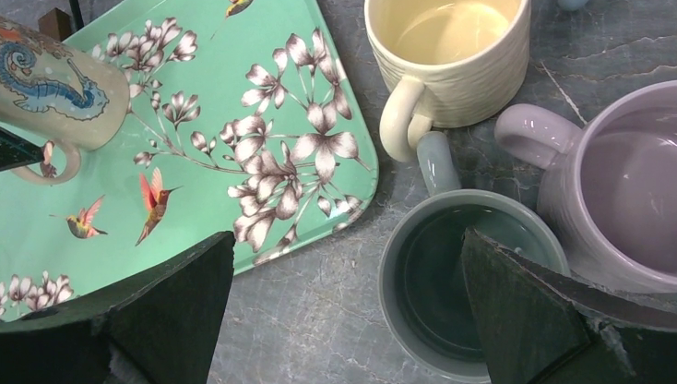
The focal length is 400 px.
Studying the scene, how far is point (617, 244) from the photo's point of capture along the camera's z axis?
0.24 m

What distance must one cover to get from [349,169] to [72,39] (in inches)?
13.69

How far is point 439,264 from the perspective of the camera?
0.27 meters

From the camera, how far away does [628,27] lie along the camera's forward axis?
0.26 meters

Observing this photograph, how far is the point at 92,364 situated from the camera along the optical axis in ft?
0.23

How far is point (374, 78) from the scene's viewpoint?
0.32 m

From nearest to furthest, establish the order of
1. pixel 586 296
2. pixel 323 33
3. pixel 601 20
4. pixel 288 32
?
1. pixel 586 296
2. pixel 601 20
3. pixel 323 33
4. pixel 288 32

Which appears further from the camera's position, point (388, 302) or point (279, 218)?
point (279, 218)

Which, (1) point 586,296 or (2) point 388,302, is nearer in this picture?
(1) point 586,296

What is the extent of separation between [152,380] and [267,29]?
32.8cm

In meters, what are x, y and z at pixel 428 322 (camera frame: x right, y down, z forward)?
(0.061, 0.088, 0.266)

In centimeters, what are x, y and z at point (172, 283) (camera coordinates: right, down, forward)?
(-4.1, 2.3, 9.9)

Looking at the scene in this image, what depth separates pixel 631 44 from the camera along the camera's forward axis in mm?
256

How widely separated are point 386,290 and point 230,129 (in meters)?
0.22

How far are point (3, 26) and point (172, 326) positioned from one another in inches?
13.59

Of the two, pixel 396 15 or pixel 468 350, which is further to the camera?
pixel 396 15

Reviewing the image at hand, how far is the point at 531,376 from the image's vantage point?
0.09m

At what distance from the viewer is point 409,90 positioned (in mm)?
226

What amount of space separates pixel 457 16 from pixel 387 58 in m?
0.10

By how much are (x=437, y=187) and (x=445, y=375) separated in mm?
91

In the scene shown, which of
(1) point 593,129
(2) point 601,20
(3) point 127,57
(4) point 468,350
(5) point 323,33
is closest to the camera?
(1) point 593,129

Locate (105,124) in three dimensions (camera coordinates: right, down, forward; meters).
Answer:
(-0.224, -0.065, 0.389)

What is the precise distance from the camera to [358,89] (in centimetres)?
32.1
